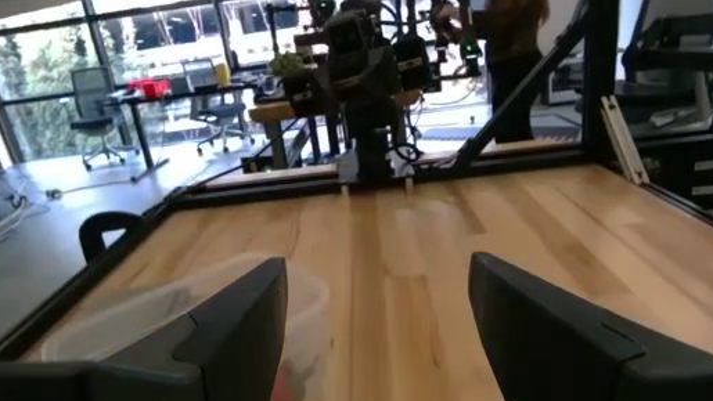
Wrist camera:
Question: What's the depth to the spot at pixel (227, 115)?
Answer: Estimated at 444.3 cm.

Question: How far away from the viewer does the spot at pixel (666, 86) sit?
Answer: I'd estimate 236.2 cm.

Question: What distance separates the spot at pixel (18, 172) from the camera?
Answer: 449.3 cm or so.

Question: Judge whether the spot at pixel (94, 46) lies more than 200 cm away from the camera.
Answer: Yes

